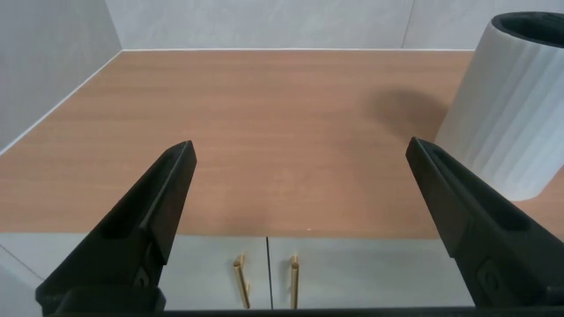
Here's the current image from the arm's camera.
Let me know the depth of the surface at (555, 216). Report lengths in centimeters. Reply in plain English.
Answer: It's about 33.0 cm away.
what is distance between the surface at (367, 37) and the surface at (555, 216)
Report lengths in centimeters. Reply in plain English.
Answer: Best guess: 54.8 cm.
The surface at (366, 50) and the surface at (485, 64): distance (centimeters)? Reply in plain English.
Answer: ~48.1 cm
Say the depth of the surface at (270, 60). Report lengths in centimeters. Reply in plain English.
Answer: Depth: 69.7 cm.
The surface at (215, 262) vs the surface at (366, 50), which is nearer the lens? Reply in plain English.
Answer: The surface at (215, 262) is closer to the camera.
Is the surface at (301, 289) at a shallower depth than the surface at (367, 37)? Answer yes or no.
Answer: yes
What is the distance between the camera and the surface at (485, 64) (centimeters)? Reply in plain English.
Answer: 30.1 cm from the camera.
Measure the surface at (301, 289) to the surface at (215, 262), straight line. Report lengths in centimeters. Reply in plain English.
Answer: About 14.2 cm apart.
